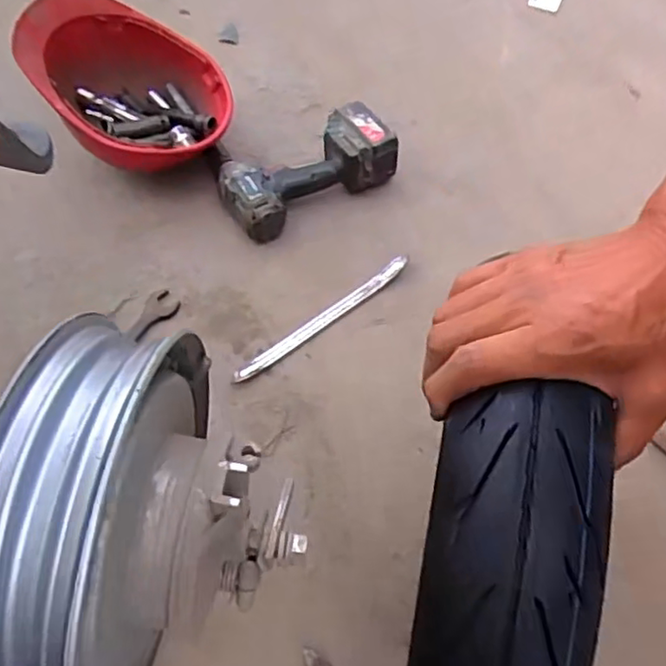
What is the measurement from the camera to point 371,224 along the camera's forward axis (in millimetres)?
900

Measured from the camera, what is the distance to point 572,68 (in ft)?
3.705

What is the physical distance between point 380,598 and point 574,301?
42.1 centimetres

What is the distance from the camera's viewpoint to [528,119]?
3.380 feet

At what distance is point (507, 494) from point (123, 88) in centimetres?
84.0

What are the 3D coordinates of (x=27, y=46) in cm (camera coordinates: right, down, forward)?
(-34.5, -32.4, 70.7)

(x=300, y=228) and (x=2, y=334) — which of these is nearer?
(x=2, y=334)

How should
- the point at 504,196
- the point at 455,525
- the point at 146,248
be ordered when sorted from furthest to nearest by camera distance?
the point at 504,196
the point at 146,248
the point at 455,525

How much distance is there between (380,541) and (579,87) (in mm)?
835

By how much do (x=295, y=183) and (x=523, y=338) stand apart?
1.996ft

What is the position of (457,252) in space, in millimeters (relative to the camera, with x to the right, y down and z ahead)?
(169, -109, 877)

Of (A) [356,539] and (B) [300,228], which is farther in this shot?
(B) [300,228]

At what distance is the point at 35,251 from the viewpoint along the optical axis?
32.19 inches

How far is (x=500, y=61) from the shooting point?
1.137 meters

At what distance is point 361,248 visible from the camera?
87.8cm

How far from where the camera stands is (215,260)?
849mm

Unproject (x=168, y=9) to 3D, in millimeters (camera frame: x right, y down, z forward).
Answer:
(-299, -588, 1147)

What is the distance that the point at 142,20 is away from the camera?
868 millimetres

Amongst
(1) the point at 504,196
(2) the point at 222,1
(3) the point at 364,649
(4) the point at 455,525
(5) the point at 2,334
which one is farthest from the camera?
(2) the point at 222,1

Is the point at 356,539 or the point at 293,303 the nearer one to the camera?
the point at 356,539

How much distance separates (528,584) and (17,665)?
259mm

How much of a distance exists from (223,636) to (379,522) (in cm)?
19.2

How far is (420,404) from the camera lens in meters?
0.755
